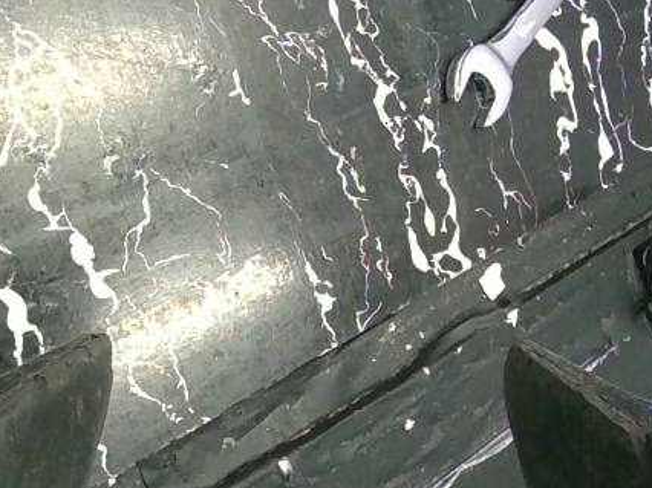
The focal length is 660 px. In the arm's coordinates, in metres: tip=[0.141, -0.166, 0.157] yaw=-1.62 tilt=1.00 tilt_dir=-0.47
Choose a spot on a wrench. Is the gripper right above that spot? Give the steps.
Wrench: at (487, 61)
Going straight down, the gripper lands at: (116, 316)
Offset right in the picture ≈ 0.203 m
Offset up in the picture ≈ 0.138 m
Picture right, in the arm's axes = (cos(yaw), sin(yaw)) = (cos(-1.62), sin(-1.62)) = (-0.049, -0.999)
Picture up, in the arm's axes = (-sin(yaw), cos(yaw)) = (0.999, -0.049)
Move = offset right · picture right + offset up · picture up = 0.203 · (-0.049, -0.999) + 0.138 · (0.999, -0.049) = (0.128, -0.210) m
Target = tip + move = (0.141, -0.166) + (0.128, -0.210) = (0.269, -0.376) m
Length of the move = √(0.128² + (-0.210)²) = 0.246 m
Lined up (within 0.02 m)? 0.246 ≥ 0.02, so no
